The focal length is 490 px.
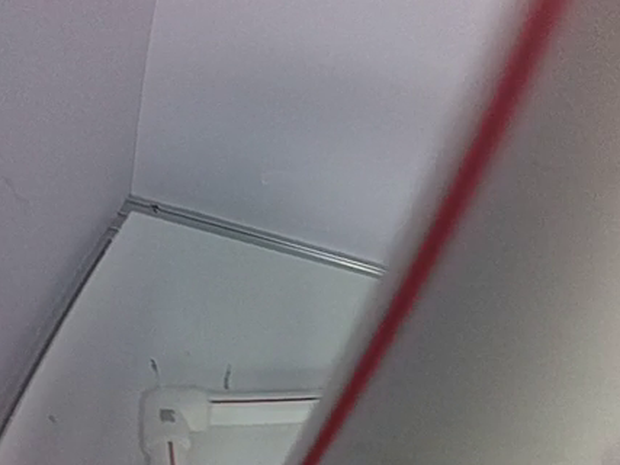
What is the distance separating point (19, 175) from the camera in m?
0.295

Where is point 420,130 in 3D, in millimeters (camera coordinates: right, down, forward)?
(118, -111, 517)

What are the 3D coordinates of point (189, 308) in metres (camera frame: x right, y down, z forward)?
(-0.113, 0.071, 0.450)

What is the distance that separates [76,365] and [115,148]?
0.227 m

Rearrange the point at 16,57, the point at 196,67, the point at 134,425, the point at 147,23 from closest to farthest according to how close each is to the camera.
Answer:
the point at 16,57
the point at 134,425
the point at 147,23
the point at 196,67

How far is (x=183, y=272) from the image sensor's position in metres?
0.486

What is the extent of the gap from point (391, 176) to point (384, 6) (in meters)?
0.191

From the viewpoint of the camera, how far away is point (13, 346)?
0.337m

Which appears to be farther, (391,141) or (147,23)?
(391,141)

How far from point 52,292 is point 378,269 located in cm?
36.1

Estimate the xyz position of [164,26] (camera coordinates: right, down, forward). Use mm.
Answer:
(-149, -215, 470)

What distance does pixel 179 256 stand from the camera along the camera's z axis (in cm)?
50.3

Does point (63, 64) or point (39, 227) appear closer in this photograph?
point (63, 64)

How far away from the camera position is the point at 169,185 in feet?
1.901

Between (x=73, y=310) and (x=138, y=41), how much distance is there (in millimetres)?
266

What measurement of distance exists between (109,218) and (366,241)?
0.305 m

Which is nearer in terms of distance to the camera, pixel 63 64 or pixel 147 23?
pixel 63 64

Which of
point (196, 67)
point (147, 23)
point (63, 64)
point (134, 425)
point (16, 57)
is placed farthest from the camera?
point (196, 67)

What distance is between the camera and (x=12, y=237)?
305 millimetres

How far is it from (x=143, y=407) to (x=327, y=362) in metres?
0.176

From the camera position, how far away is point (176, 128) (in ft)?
1.761

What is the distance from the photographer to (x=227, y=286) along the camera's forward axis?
489 millimetres

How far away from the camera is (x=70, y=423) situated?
32.1cm
